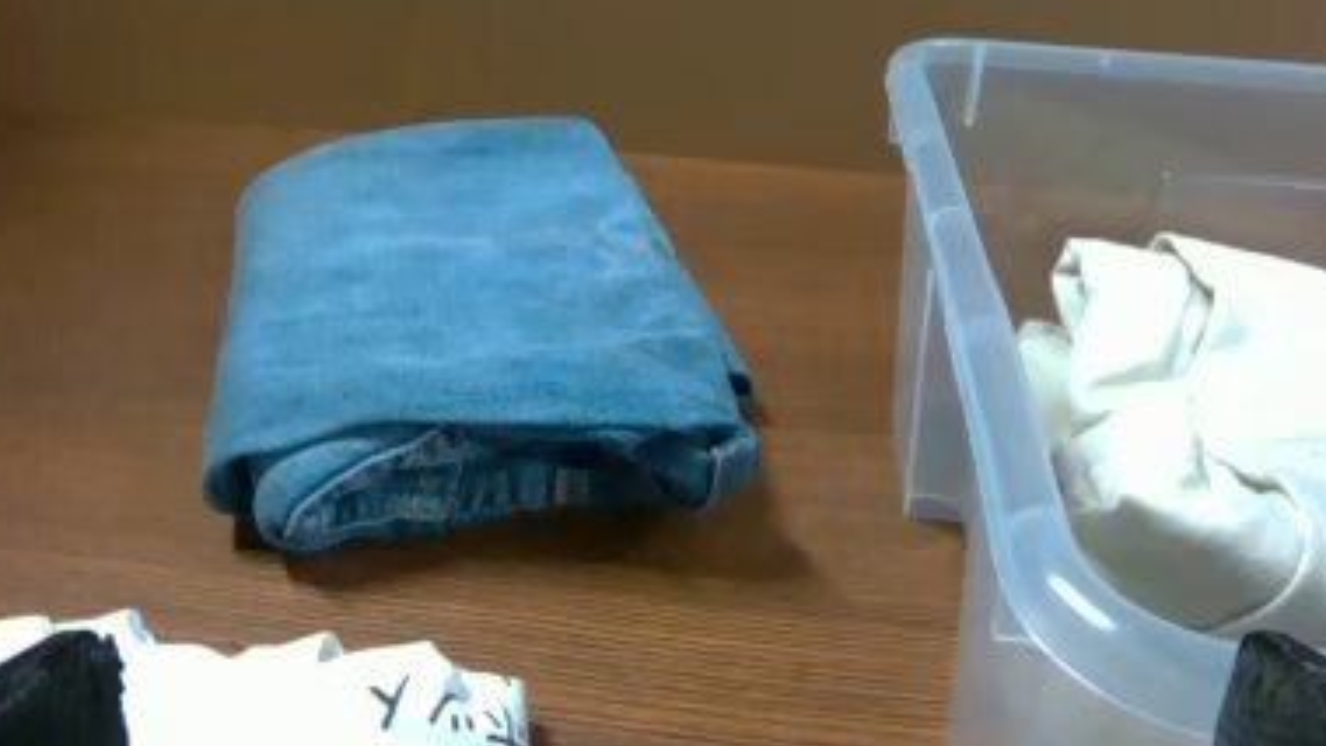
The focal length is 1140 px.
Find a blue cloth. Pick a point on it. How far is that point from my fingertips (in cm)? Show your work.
Where the fingertips would meet: pixel (671, 690), depth ≈ 9.5 cm
Blue cloth: pixel (481, 358), depth ≈ 35.9 cm
Ahead = object depth - fingertip depth = 35.9 - 9.5 = 26.4 cm
Right of the fingertips ≈ -6.3 cm
Down from the fingertips ≈ -1.1 cm
Distance = √(ahead² + right² + down²) = √(26.4² + (-6.3)² + (-1.1)²) = 27.2 cm
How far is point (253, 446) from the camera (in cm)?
32.9
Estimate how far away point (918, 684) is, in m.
0.31
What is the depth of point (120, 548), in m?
0.34
